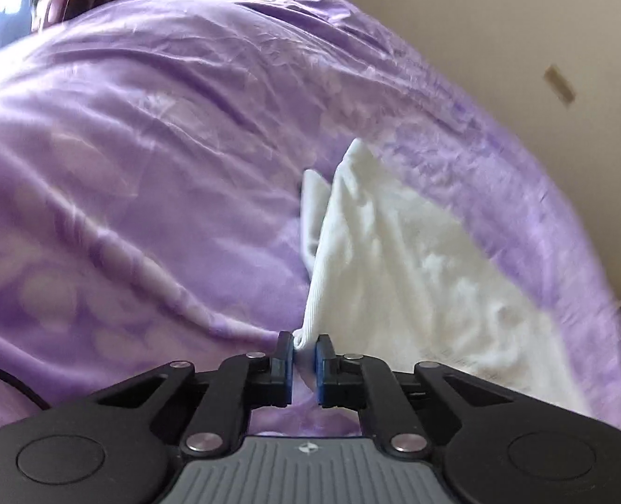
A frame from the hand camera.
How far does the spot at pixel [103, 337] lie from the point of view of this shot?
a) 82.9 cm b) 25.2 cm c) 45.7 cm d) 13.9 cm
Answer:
d) 13.9 cm
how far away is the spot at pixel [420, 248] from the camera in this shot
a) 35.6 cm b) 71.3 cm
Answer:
a) 35.6 cm
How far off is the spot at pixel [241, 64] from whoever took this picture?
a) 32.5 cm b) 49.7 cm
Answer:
a) 32.5 cm
